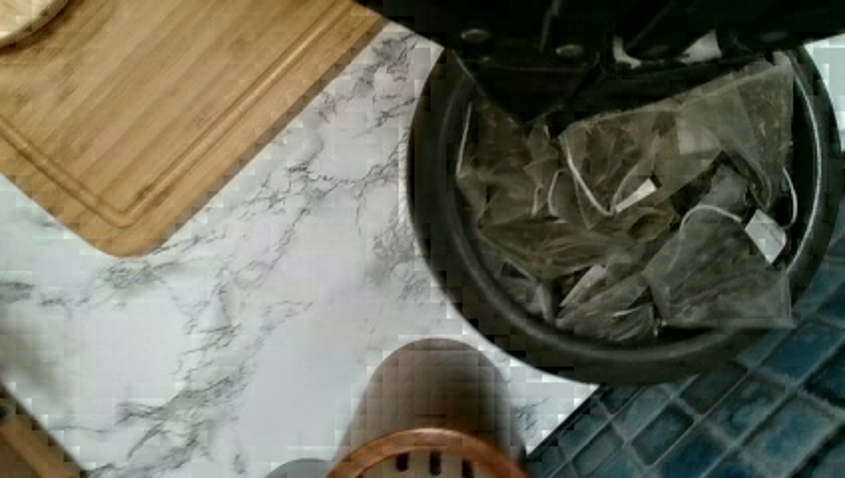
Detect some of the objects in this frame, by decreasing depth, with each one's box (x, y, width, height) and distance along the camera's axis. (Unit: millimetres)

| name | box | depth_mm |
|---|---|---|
| wooden cutting board | [0, 0, 381, 257] | 346 |
| brown slotted container | [329, 339, 197, 139] | 245 |
| mesh tea bag | [498, 277, 56, 44] | 226 |
| mesh tea bag | [468, 96, 64, 89] | 225 |
| mesh tea bag | [480, 175, 58, 50] | 224 |
| black round bowl | [409, 50, 434, 334] | 223 |
| mesh tea bag | [480, 221, 156, 60] | 220 |
| mesh tea bag | [556, 273, 102, 70] | 220 |
| mesh tea bag | [524, 123, 36, 94] | 219 |
| mesh tea bag | [644, 167, 149, 162] | 208 |
| mesh tea bag | [560, 102, 161, 125] | 207 |
| mesh tea bag | [680, 56, 113, 153] | 203 |

